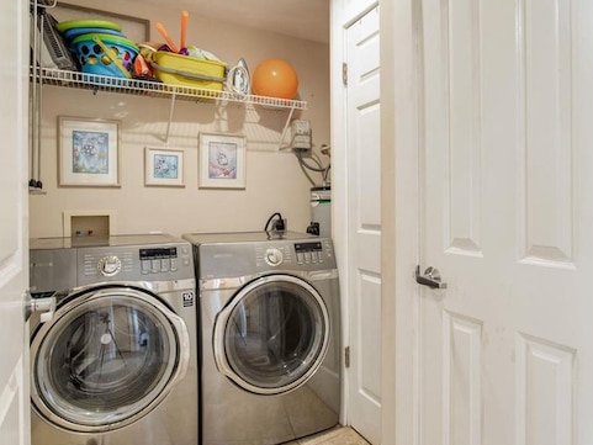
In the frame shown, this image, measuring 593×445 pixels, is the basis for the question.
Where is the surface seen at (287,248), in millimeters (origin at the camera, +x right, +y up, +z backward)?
(-41, -130, -2001)

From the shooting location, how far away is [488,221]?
3.50ft

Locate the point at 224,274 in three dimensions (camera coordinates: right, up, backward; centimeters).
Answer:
(-33, -24, -184)

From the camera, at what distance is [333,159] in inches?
85.1

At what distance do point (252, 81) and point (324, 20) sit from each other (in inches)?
25.0

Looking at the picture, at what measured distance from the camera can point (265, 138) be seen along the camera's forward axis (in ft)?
8.90

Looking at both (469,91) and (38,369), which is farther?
(38,369)

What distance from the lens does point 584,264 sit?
844 mm

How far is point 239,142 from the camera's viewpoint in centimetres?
262

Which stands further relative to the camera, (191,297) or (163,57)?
(163,57)

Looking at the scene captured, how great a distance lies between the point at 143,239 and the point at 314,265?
879 mm

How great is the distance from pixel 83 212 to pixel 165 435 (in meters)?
1.28

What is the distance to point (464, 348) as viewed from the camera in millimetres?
1163

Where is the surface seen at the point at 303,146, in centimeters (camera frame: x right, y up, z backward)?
(6, 53, -270)

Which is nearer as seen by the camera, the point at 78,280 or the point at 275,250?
the point at 78,280

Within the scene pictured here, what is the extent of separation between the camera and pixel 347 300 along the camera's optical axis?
2.10m

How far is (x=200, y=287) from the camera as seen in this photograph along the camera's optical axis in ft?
5.92

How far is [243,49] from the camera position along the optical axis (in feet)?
8.69

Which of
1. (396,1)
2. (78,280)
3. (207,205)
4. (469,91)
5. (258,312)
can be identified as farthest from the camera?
(207,205)

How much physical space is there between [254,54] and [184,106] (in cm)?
63

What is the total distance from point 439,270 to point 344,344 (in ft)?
3.36

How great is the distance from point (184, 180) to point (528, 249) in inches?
80.0

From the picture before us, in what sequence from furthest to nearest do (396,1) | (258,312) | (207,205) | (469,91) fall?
(207,205)
(258,312)
(396,1)
(469,91)
